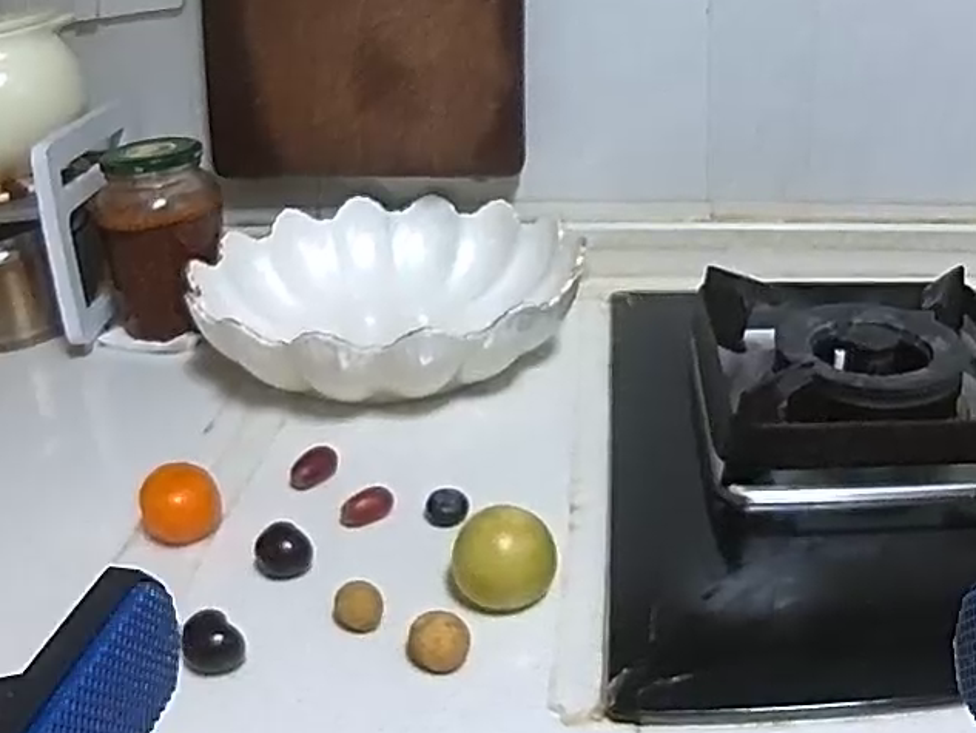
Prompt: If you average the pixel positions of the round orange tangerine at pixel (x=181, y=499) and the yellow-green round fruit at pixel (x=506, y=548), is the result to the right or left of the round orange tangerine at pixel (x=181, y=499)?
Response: right

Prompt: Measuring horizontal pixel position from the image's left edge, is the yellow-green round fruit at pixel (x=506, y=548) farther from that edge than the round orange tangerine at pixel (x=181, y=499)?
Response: yes

